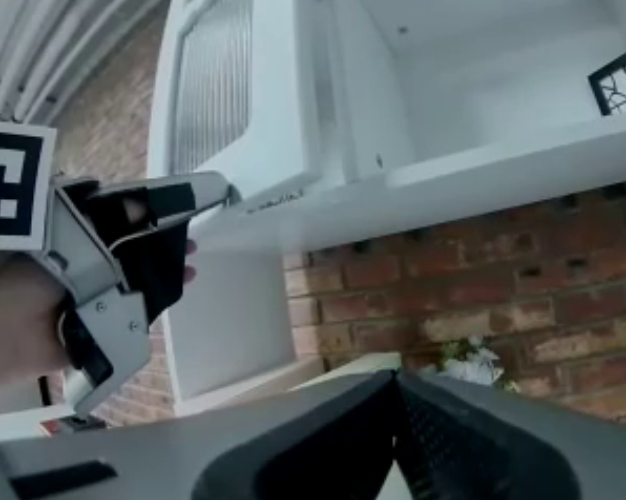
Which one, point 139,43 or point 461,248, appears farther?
point 139,43

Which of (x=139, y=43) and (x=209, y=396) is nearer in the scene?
(x=209, y=396)

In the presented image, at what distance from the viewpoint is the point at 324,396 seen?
9.7cm

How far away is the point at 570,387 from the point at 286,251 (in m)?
0.53

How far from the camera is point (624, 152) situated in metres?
0.18

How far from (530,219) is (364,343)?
14.23 inches

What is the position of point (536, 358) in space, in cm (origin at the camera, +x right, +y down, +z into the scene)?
(33.3, 18.1, 40.3)

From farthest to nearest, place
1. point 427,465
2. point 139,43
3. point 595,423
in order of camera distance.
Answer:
point 139,43 → point 427,465 → point 595,423

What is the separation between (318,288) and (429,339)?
233 millimetres

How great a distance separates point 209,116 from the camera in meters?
0.34

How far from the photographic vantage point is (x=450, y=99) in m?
0.43

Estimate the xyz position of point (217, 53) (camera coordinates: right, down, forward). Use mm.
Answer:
(-126, -229, 346)

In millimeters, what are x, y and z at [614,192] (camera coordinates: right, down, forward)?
(448, -77, 333)

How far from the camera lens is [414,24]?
40.2 centimetres

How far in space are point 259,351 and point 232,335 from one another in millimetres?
59

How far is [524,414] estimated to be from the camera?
0.220 ft

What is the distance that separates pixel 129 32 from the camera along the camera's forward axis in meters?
1.32

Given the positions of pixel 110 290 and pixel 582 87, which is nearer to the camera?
pixel 110 290

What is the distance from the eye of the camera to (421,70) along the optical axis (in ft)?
1.49

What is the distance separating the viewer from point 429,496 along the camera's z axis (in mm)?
88

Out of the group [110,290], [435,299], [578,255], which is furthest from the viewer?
[435,299]

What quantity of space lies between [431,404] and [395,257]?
1.534ft

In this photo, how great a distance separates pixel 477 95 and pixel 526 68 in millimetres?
90
